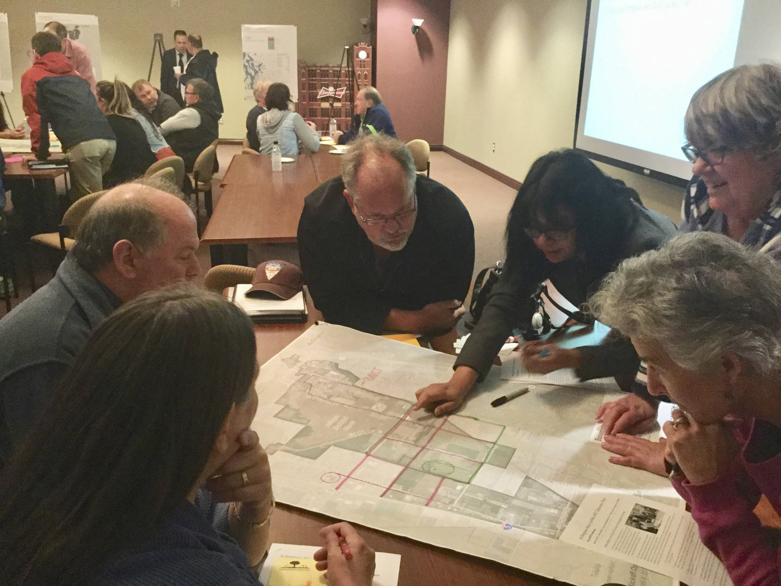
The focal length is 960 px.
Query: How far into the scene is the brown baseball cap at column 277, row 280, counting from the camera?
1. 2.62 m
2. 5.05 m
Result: 1
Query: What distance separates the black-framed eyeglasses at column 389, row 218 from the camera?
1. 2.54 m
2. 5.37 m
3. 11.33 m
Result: 1
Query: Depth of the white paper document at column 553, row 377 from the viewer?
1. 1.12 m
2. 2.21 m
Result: 2
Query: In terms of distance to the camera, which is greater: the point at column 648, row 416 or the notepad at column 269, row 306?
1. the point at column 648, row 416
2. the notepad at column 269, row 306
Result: 2
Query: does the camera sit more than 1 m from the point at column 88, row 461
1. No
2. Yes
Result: 2
